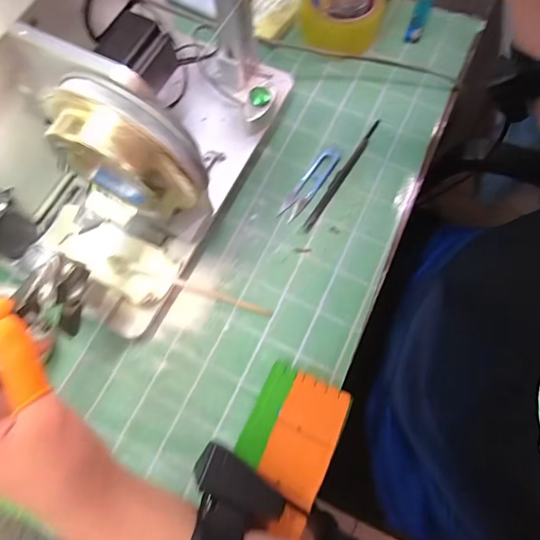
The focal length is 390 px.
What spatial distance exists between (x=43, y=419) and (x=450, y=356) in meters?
0.343

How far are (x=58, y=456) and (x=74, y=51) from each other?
0.243 meters

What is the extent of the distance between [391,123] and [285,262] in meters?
0.213

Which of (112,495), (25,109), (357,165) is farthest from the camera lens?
(357,165)

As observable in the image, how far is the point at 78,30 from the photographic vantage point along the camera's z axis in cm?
34.2

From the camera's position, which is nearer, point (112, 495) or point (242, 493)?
point (112, 495)

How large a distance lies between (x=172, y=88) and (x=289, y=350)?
32.9cm

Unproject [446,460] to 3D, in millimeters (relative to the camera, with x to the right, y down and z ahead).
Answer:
(172, 183, 389)

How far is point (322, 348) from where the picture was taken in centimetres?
38.6

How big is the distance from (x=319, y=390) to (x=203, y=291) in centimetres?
14.8

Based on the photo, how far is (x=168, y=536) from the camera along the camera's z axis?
0.259 m

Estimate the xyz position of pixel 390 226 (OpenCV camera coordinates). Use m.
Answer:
(0.131, -0.048, 0.417)

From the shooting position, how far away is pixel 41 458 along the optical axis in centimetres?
22.5

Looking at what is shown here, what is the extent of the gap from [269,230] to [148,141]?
0.664 feet

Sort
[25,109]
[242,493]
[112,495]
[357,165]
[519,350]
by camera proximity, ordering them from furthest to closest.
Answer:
1. [357,165]
2. [519,350]
3. [25,109]
4. [242,493]
5. [112,495]

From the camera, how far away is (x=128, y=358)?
38.2 cm

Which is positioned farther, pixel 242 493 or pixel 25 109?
pixel 25 109

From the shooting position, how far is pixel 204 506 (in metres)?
0.283

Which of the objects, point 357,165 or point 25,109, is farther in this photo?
point 357,165

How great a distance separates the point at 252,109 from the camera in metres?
0.400

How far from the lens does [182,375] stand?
1.246ft

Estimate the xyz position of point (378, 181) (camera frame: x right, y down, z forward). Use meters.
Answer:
(0.123, -0.102, 0.430)

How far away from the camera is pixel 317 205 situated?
16.67 inches
